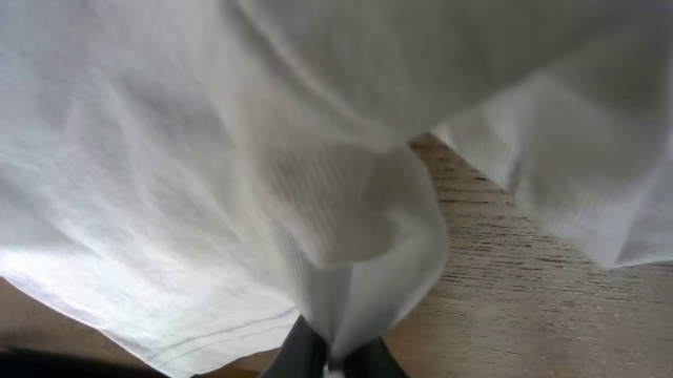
is the camera less than 200 millimeters away from the point at (224, 188)
A. No
B. Yes
Answer:
B
How far off is the point at (128, 130) from the point at (224, 188)?
A. 24 millimeters
B. 44 millimeters
C. 79 millimeters
D. 13 millimeters
Answer:
A
Judging from the image, how far is the point at (432, 215) from the point at (611, 215)?
A. 10 millimeters
B. 6 millimeters
C. 34 millimeters
D. 19 millimeters
Answer:
C
camera to the point at (580, 277) distance pls
A. 50 millimeters
B. 82 millimeters
Answer:
B
What's the z-distance of the point at (611, 215) from the camera?
A. 132 millimeters
B. 66 millimeters
C. 262 millimeters
Answer:
B
